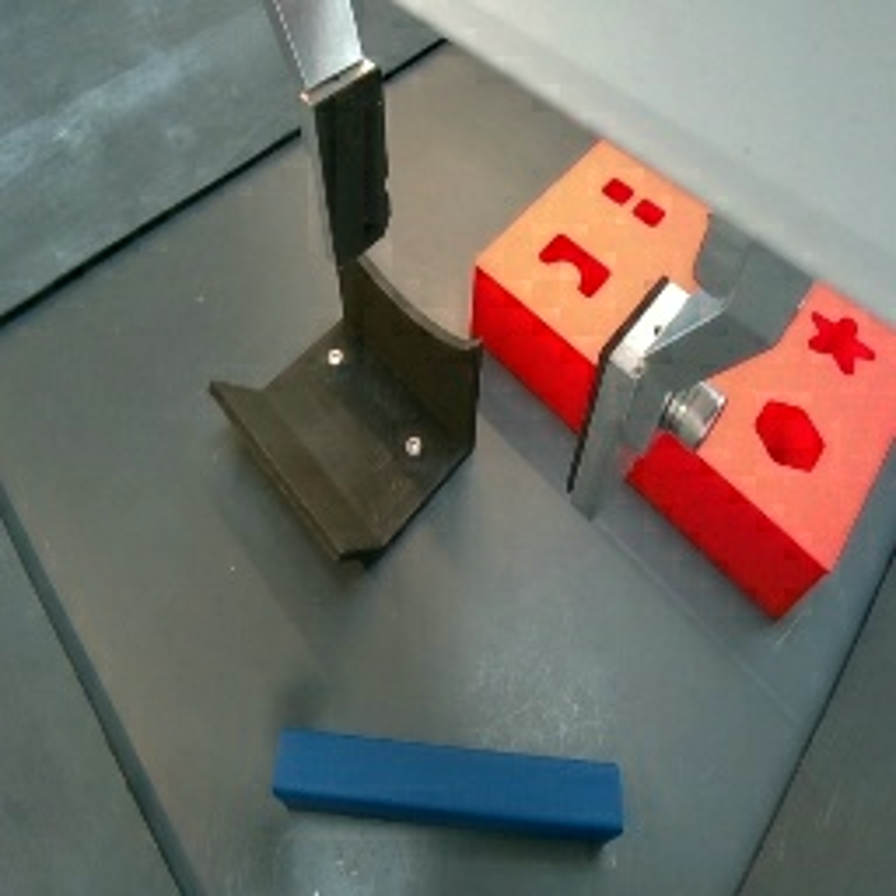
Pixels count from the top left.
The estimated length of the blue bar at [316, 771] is 6 inches.
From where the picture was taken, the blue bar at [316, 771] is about 9 inches away.
